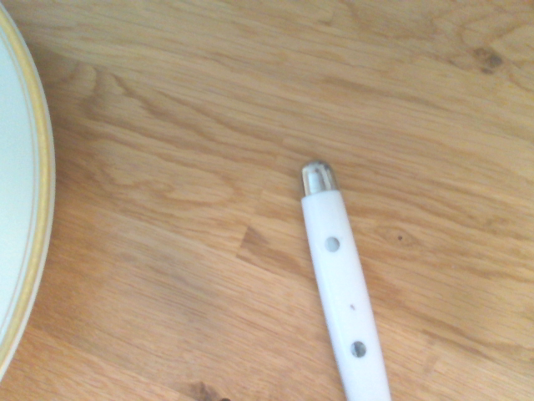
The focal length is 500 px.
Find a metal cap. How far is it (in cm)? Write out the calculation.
Pixel: (318, 175)
Edges: (302, 179), (333, 173)
Size in pixels = sqrt((333 - 302)^2 + (179 - 173)^2) = 32 px
Real size ≈ 1.2 cm
Depth = focal length * real size / size in pixels = 500 * 1.2 / 32 = 18.8 cm
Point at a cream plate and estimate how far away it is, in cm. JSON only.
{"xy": [27, 145], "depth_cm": 18.1}
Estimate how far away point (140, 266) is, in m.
0.196
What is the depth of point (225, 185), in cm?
20.2
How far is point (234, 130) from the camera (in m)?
0.206
